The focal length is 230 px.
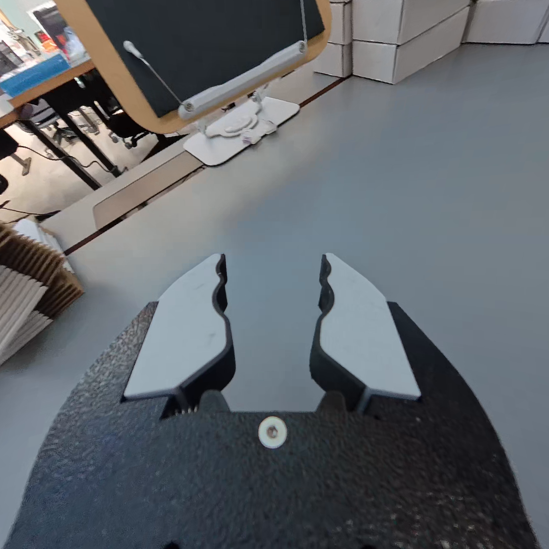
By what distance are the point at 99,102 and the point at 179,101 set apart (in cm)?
205.6

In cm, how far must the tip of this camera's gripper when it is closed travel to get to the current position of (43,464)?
11.8

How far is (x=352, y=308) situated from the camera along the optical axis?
0.087 metres

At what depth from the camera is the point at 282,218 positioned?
0.309 m

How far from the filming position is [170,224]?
14.42 inches

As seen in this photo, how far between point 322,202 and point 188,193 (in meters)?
0.238

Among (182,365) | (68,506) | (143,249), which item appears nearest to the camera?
(68,506)

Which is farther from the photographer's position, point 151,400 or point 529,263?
point 529,263

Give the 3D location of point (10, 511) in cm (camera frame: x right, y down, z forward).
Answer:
(-23.0, 20.6, 20.0)

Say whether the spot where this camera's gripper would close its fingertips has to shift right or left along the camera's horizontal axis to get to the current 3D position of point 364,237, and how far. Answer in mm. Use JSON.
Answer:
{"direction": "right", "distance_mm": 101}

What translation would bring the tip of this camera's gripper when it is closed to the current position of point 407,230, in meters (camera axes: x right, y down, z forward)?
(0.144, -0.037, 0.105)

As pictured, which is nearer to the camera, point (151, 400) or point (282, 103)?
point (151, 400)

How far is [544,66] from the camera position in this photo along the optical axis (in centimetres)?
33.5

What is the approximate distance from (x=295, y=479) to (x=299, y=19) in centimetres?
50.4

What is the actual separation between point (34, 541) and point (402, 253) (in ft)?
0.881

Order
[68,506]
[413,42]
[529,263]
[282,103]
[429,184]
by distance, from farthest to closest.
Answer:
[282,103]
[413,42]
[429,184]
[529,263]
[68,506]

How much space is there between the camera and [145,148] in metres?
2.443

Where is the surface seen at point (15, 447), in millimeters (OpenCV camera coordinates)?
(-260, 174, 231)

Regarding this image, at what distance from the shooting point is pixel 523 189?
23.8cm

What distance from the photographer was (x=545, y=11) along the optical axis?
13.42 inches

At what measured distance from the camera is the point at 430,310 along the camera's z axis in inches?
7.85

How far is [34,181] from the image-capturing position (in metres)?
2.756

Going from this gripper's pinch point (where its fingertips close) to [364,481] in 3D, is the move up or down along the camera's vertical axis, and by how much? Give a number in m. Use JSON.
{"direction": "down", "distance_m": 0.049}

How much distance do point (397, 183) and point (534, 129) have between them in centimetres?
17.0

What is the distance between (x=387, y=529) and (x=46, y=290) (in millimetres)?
423

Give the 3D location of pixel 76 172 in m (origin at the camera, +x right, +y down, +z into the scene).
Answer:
(-1.345, -0.692, 1.567)

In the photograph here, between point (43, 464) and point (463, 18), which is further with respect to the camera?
point (463, 18)
